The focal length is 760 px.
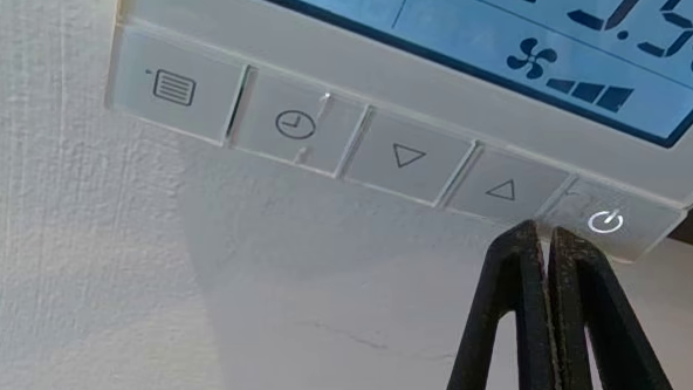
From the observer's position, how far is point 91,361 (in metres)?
0.18

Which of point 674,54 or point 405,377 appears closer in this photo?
point 674,54

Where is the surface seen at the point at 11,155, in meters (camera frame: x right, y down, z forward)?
(-0.055, -0.006, 0.140)

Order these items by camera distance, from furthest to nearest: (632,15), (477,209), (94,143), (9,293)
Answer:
(9,293) > (94,143) > (477,209) > (632,15)

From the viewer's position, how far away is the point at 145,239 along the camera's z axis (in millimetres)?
153

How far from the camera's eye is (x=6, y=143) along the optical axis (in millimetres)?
138

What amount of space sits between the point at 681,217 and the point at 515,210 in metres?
0.03

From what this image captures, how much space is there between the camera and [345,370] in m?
0.18

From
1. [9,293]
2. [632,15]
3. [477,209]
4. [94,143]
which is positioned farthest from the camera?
[9,293]

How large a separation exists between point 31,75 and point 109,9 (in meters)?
0.02

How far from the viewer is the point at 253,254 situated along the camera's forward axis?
0.15m

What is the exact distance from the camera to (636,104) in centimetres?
9.8

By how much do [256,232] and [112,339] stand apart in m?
0.05

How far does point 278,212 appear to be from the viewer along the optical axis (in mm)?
146

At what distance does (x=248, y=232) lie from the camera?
5.92 inches

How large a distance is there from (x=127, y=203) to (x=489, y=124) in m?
0.07

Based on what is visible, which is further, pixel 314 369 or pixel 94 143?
pixel 314 369

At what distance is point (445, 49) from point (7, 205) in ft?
0.30

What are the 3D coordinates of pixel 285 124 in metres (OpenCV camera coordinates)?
(-0.008, -0.009, 0.105)

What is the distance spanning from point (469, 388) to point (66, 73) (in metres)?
0.08

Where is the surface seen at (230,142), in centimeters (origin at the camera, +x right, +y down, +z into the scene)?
(-1.5, -0.7, 10.8)

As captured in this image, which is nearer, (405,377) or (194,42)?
(194,42)

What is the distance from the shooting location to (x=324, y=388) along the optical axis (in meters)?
0.19
